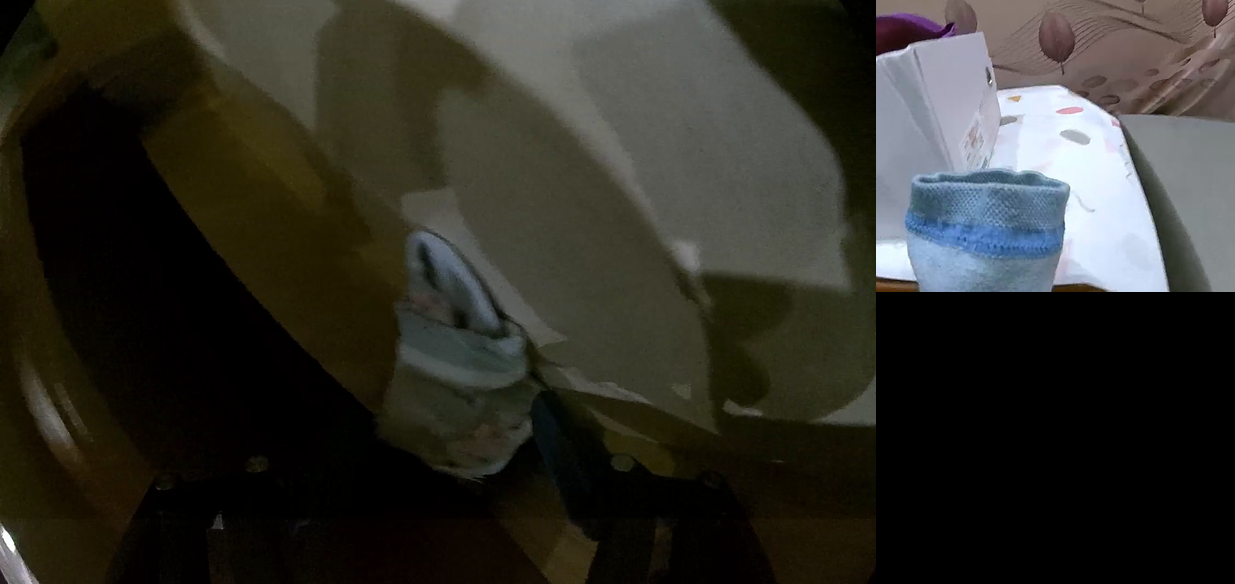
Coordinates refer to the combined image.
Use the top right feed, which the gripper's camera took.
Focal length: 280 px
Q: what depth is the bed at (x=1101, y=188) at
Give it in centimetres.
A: 20.6cm
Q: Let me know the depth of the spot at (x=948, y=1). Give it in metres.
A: 0.389m
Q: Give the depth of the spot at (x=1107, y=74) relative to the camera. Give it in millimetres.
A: 462mm
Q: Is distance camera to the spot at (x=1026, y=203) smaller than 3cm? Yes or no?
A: no
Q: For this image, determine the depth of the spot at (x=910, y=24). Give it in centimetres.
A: 18.4cm
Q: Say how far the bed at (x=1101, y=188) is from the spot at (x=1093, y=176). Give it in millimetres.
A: 13mm
